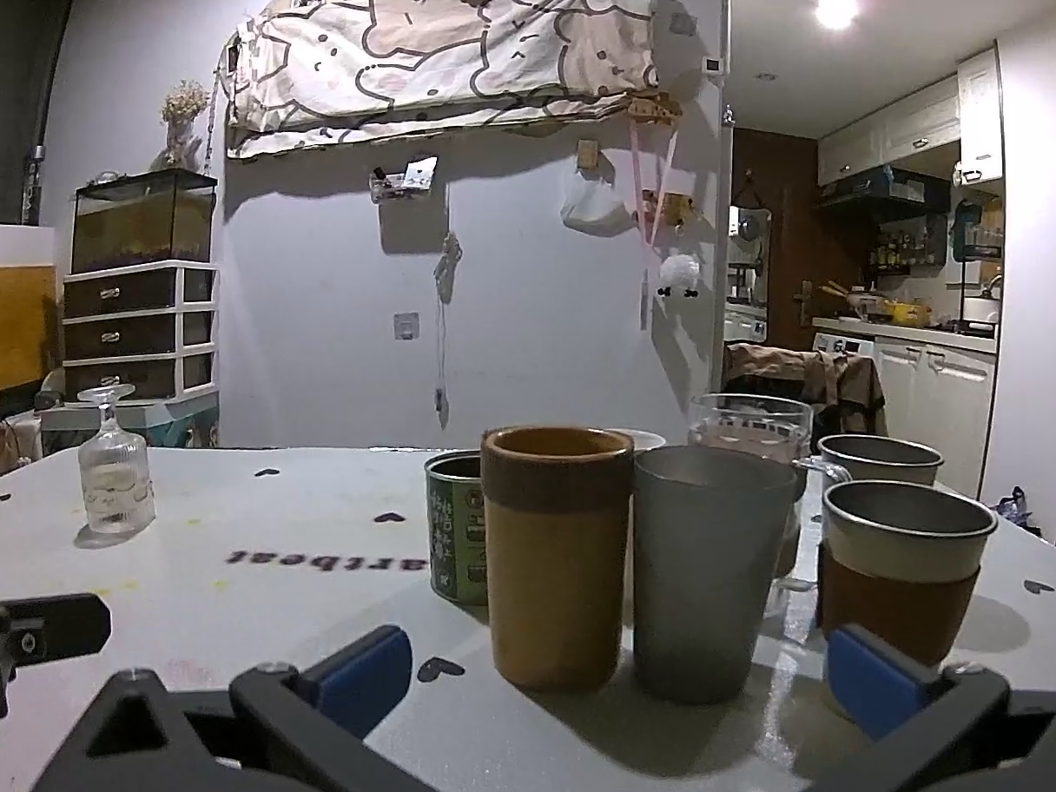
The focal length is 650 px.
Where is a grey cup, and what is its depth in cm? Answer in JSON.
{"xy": [709, 509], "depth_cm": 26.2}
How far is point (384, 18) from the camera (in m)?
1.060
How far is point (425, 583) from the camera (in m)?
0.408
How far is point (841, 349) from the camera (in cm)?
290.8
